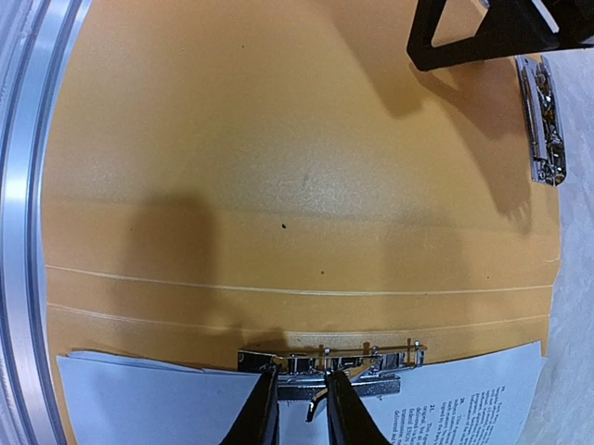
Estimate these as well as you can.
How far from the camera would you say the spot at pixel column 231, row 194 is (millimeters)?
Estimated at 141 mm.
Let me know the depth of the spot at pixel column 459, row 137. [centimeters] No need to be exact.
Approximately 16 cm.
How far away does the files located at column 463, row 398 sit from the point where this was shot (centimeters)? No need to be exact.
That's 15 cm.
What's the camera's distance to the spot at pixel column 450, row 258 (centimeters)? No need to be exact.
15 cm from the camera.
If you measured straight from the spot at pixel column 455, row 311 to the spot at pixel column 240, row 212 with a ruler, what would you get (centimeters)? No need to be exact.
Estimated: 13 cm.
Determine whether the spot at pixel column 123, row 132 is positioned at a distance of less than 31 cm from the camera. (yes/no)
yes
